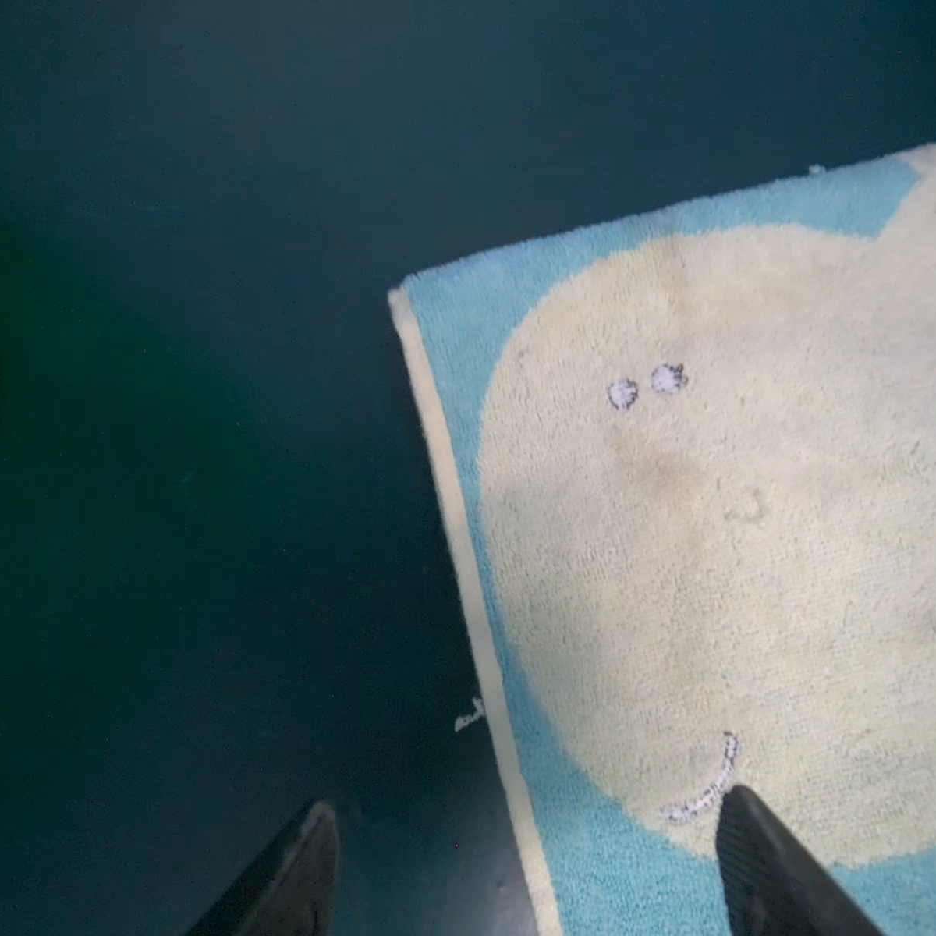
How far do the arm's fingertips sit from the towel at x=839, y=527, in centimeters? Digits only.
11.8
